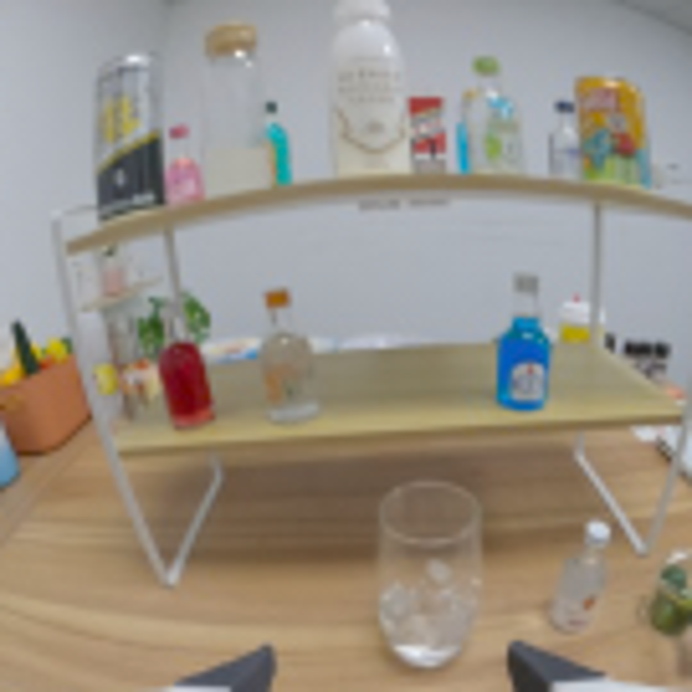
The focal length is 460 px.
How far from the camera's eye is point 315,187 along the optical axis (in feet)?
0.855

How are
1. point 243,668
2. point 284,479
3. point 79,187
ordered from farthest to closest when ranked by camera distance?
point 79,187 → point 284,479 → point 243,668

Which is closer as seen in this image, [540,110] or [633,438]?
[633,438]

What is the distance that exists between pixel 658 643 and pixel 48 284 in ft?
5.171

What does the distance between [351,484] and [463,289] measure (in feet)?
5.646

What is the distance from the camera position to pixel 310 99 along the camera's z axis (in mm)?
1863

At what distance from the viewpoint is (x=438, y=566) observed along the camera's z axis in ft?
0.740

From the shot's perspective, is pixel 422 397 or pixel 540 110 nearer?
pixel 422 397

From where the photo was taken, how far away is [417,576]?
23.0 centimetres

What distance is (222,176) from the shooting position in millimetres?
282

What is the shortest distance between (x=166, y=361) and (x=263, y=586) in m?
0.222

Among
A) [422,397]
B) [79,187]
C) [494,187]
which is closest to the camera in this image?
[494,187]

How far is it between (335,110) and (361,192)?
0.219 feet

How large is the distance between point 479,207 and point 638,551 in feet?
6.138

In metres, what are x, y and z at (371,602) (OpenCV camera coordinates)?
(0.020, 0.217, 0.337)

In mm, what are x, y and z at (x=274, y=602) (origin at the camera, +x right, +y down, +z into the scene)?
(-68, 222, 346)

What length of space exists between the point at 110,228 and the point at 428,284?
191.0 cm

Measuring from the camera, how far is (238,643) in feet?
0.986

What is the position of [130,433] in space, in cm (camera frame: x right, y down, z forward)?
(-18.6, 6.6, 34.9)

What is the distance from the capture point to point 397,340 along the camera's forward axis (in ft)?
2.618

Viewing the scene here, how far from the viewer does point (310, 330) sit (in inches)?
86.02

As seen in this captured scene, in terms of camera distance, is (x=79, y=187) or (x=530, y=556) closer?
(x=530, y=556)

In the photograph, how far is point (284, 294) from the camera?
1.036ft
